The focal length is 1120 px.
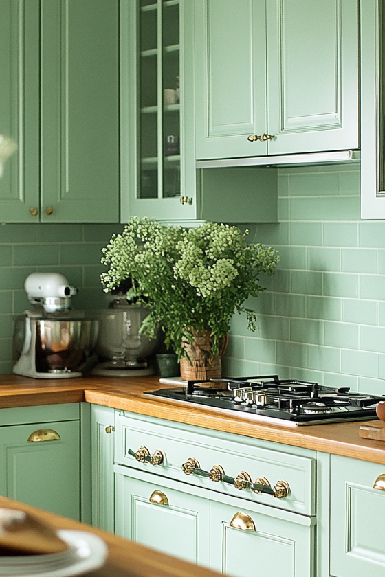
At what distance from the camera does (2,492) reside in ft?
12.4

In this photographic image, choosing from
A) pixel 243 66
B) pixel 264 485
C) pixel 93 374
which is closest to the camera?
pixel 264 485

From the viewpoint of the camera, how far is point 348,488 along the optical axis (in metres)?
2.86

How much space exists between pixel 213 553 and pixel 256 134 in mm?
1323

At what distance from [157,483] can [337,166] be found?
1.20 meters

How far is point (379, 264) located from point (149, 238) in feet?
2.78

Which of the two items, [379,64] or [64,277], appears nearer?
[379,64]

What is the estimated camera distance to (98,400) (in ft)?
12.6

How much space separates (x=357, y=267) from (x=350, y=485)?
3.30 feet

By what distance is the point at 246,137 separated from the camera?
365 cm

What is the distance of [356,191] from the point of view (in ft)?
12.0

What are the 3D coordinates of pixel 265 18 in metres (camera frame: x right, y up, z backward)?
(0.23, 0.86, -3.55)

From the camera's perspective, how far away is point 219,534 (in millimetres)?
3309

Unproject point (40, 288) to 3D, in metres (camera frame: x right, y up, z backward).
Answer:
(-0.58, 0.00, -4.24)

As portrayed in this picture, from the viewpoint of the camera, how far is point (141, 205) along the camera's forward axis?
4.16 meters

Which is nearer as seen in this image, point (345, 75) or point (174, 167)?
point (345, 75)

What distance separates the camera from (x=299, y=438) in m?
2.97

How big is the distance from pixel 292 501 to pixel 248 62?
145cm

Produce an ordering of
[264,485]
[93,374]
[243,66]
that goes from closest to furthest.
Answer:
[264,485] → [243,66] → [93,374]

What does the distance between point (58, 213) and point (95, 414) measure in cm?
79

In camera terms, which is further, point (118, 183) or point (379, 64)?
point (118, 183)

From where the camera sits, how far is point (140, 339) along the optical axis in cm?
430

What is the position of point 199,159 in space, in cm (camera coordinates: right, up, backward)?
(2, 45, -385)
